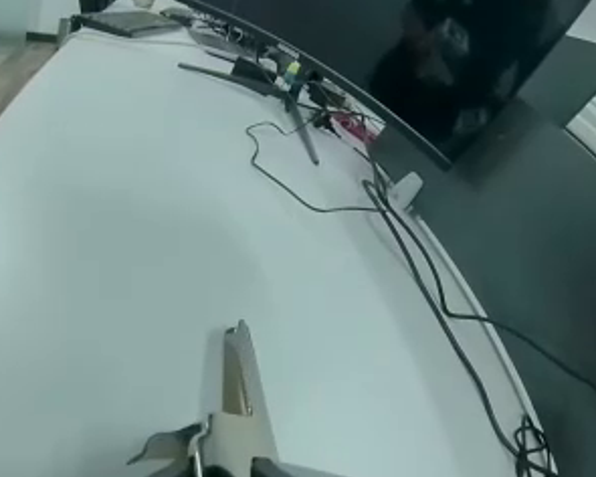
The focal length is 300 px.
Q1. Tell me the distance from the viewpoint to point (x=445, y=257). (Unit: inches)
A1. 19.2

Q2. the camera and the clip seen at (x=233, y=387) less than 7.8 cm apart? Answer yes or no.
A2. No

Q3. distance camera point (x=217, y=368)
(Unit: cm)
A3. 15.6

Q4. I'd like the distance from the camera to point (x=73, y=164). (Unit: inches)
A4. 8.4

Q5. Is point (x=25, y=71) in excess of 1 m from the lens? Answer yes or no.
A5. Yes

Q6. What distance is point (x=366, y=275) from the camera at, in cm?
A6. 31.8

